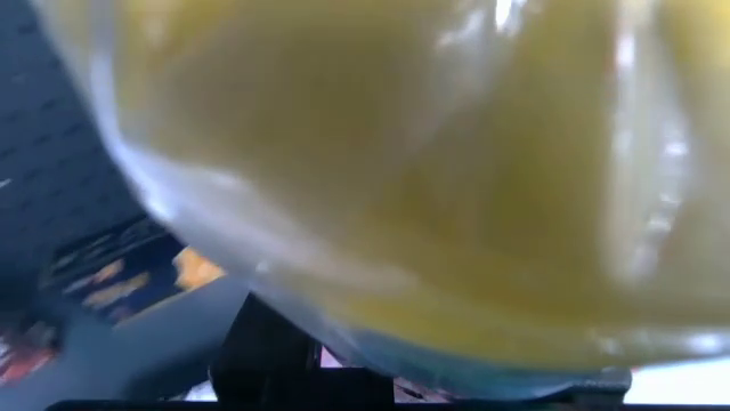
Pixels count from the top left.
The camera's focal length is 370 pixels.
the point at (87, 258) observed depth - 34.7 centimetres.
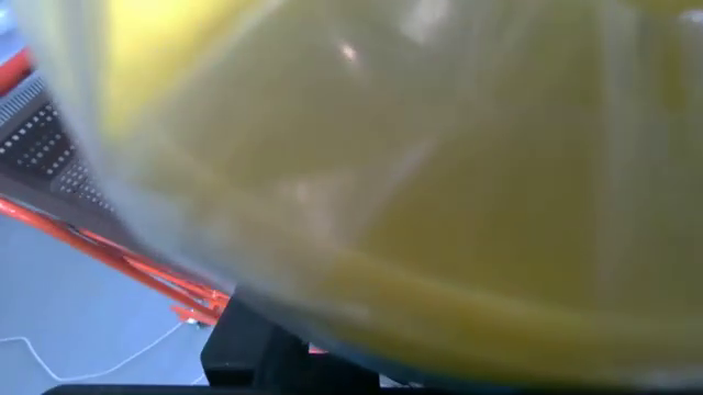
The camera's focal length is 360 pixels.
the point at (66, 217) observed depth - 39.0 centimetres.
